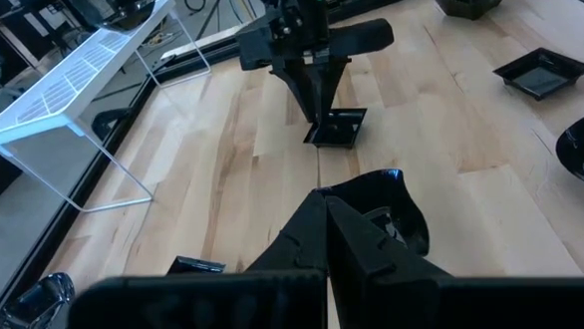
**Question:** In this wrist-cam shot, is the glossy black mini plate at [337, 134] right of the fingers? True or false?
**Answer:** True.

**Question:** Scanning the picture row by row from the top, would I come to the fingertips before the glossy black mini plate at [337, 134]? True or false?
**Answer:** False.

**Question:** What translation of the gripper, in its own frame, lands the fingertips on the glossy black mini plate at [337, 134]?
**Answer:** 3.4 cm to the right, 5.5 cm down and 27.0 cm forward.

